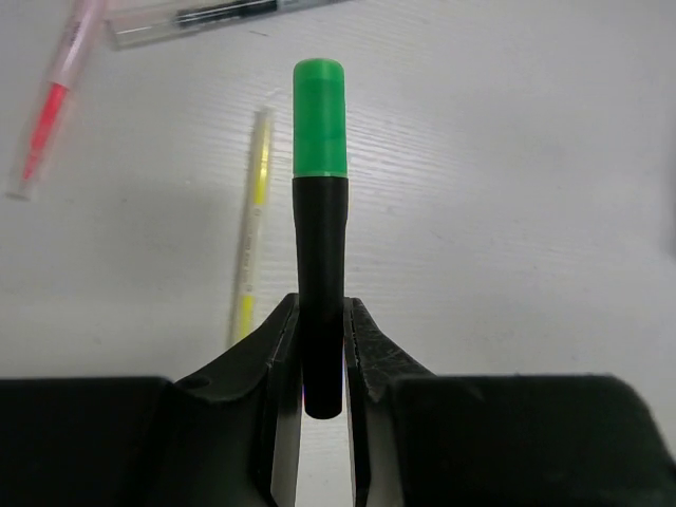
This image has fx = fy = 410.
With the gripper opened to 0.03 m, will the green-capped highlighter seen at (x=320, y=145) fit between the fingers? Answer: yes
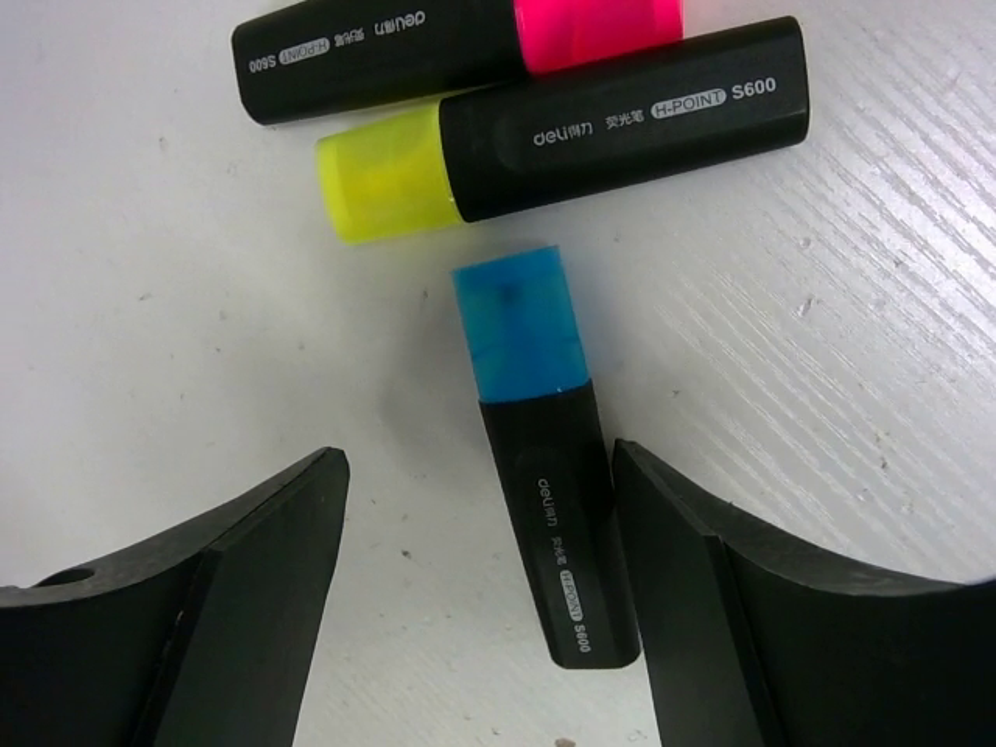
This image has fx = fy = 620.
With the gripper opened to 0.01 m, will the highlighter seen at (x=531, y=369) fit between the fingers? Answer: no
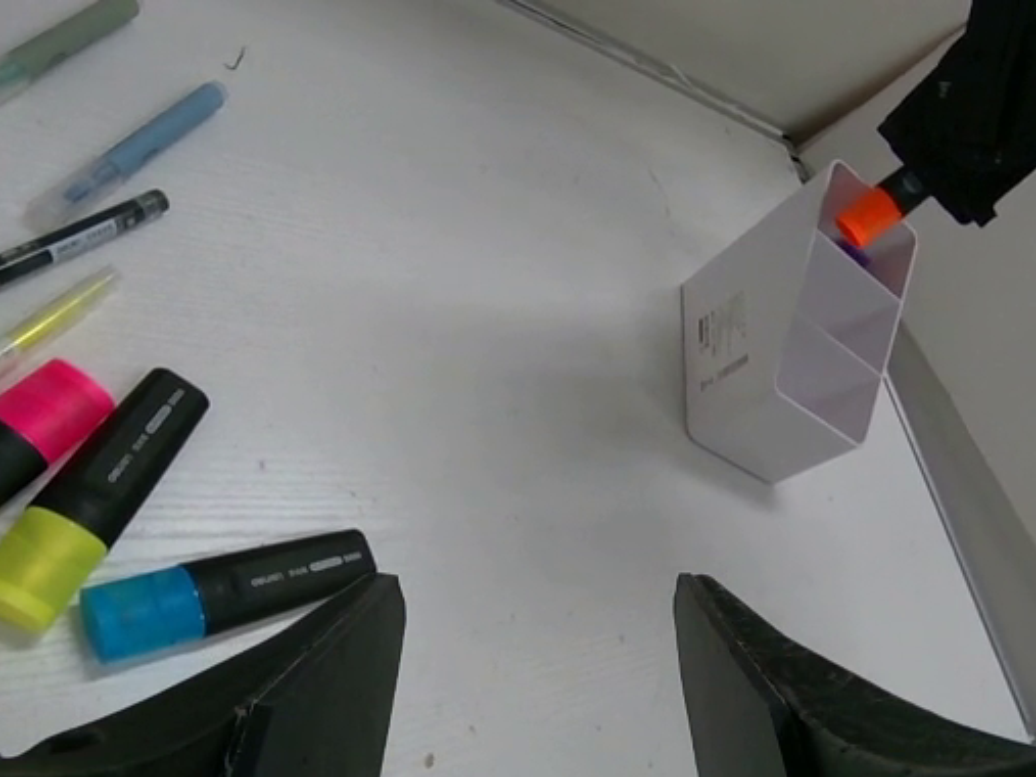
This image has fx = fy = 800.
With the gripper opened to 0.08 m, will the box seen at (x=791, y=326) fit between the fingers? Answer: no
